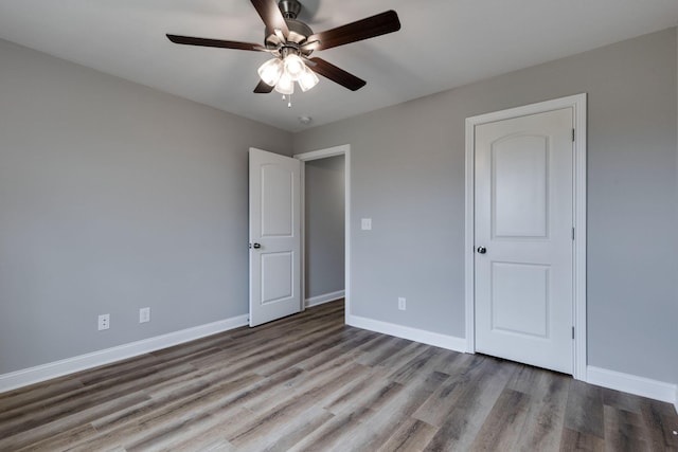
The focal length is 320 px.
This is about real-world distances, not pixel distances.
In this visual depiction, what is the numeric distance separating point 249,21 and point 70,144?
66.1 inches

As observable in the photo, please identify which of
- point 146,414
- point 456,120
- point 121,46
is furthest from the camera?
point 456,120

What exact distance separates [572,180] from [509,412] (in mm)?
1648

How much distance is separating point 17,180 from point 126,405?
1.69 meters

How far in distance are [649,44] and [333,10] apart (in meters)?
2.06

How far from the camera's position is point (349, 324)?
358 cm

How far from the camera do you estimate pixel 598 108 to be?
2244 mm

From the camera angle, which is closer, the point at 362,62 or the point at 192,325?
the point at 362,62

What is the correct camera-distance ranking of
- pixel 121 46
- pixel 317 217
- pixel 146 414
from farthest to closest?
pixel 317 217 > pixel 121 46 > pixel 146 414

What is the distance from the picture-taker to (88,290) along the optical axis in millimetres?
2490

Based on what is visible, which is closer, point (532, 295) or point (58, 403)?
point (58, 403)

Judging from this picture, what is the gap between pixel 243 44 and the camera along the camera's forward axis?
1.73 metres

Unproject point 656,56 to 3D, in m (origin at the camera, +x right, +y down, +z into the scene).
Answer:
(2.04, -1.09, 2.05)

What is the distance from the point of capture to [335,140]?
12.3ft

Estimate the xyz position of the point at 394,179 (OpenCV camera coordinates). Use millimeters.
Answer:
(565, -473, 3248)

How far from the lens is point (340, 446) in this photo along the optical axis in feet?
5.27

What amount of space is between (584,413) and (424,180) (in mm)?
2028

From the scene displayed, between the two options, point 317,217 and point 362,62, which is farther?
point 317,217

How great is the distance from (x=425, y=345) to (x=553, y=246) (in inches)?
54.4

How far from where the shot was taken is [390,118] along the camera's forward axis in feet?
10.8

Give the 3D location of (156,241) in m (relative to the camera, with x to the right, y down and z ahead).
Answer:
(-1.65, 0.14, 2.88)

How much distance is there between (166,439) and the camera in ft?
5.41

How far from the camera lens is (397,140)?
10.6 ft
